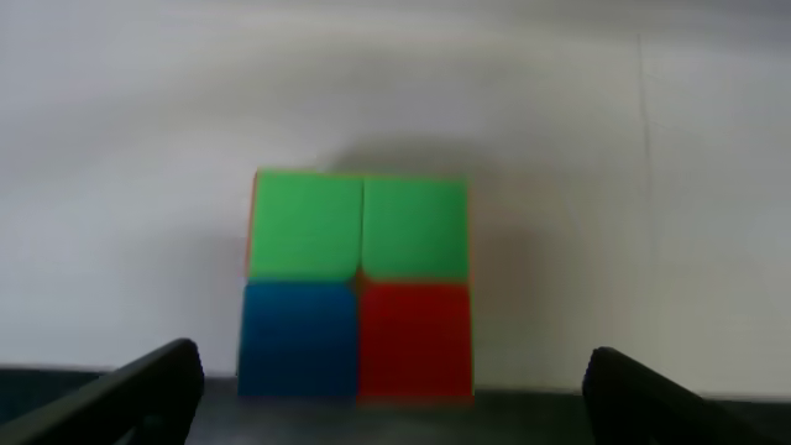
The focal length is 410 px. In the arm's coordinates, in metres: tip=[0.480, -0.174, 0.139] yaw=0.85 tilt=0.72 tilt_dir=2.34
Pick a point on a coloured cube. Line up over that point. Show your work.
Coloured cube: pixel (356, 287)
Where the gripper would land: (394, 350)
Offset right in the image ~ -0.010 m
Offset up in the image ~ 0.014 m
Image right, in the arm's axes = (cos(yaw), sin(yaw)) = (cos(0.85), sin(0.85)) = (0.660, 0.751)
Image up, in the arm's axes = (-sin(yaw), cos(yaw)) = (-0.751, 0.660)
Move = offset right * image right + offset up * image up = -0.010 * (0.660, 0.751) + 0.014 * (-0.751, 0.660) = (-0.017, 0.002) m
Target = tip + move = (0.480, -0.174) + (-0.017, 0.002) = (0.463, -0.172) m
Length of the move = sqrt((-0.017)**2 + 0.002**2) = 0.017 m
Lined up before moving (within 0.02 m)? 0.017 < 0.02, so yes
